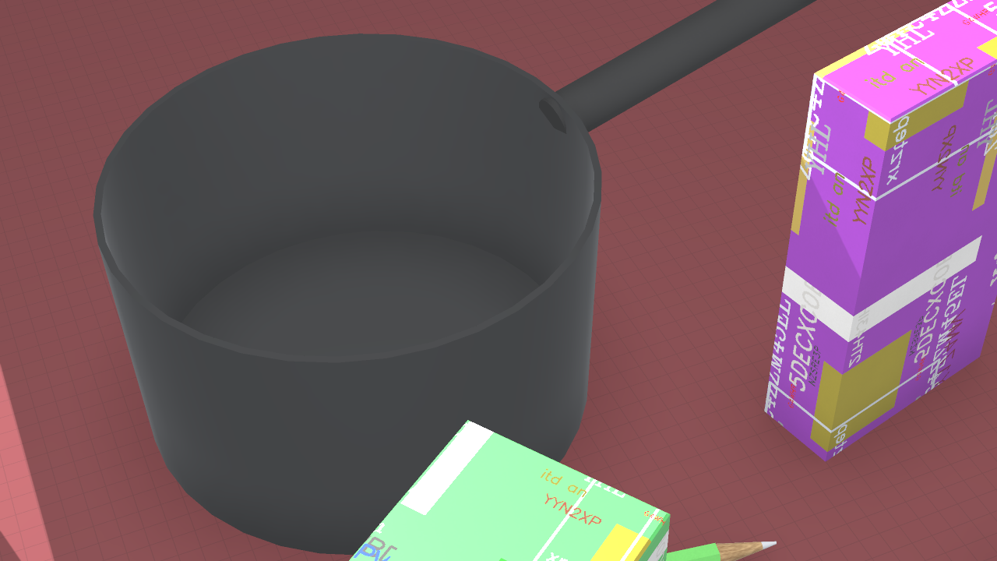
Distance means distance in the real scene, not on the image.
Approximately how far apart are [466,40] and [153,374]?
0.351 meters

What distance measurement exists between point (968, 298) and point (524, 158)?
199 millimetres

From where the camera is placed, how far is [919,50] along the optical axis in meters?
0.581

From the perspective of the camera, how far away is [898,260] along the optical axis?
61.4 cm

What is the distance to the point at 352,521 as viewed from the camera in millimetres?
629

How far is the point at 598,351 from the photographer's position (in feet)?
2.379

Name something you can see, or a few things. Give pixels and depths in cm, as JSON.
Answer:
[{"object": "box", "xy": [890, 228], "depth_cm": 59.5}]

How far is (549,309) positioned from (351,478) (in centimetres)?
9.9

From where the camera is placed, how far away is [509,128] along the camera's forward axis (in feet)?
2.328

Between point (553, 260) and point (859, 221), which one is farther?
point (553, 260)

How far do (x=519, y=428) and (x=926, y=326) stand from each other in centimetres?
17.6

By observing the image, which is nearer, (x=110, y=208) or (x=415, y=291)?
(x=110, y=208)

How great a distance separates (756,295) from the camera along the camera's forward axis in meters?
0.750

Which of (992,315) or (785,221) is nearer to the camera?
(992,315)

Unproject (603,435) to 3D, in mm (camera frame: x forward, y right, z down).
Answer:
(689, 45, 66)

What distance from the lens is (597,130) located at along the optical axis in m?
0.841

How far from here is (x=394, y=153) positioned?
74.8 cm

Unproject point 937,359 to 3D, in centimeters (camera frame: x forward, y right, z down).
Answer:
(69.0, 18.8, 3.4)
